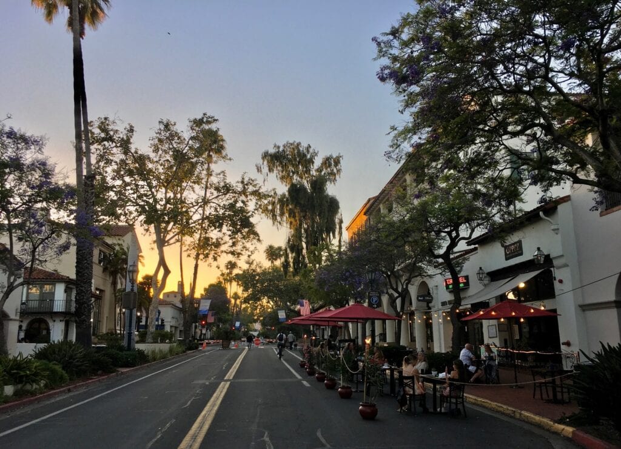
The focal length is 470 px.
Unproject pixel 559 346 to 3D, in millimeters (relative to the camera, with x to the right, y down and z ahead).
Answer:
(9349, 4566, 17719)

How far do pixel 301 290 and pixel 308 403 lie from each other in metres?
36.8

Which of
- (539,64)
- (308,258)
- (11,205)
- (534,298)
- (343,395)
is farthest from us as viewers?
(308,258)

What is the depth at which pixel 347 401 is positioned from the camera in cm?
1222

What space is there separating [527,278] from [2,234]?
1907cm

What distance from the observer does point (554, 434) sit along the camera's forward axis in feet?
27.6

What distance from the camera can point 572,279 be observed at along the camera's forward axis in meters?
16.4

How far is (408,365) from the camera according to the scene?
450 inches

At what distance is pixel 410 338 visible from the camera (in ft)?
116

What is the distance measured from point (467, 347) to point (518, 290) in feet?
25.7

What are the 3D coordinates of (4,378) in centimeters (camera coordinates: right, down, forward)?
(-828, 416, 1277)

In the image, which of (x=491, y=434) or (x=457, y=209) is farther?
(x=457, y=209)

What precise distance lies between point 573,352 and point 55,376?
17.1 meters

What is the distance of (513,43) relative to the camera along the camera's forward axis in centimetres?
1068

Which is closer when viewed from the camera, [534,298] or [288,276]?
[534,298]

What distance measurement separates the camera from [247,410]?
10805mm

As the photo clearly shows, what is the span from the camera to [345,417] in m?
9.86

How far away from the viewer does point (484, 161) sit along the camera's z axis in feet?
40.3

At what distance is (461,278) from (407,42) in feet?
54.2

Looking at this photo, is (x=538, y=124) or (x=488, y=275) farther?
(x=488, y=275)

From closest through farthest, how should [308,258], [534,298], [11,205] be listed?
[11,205], [534,298], [308,258]

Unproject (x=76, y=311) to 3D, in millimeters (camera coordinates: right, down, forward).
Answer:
(-10129, 3761, 20391)

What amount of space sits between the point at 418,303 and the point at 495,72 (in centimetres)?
2321
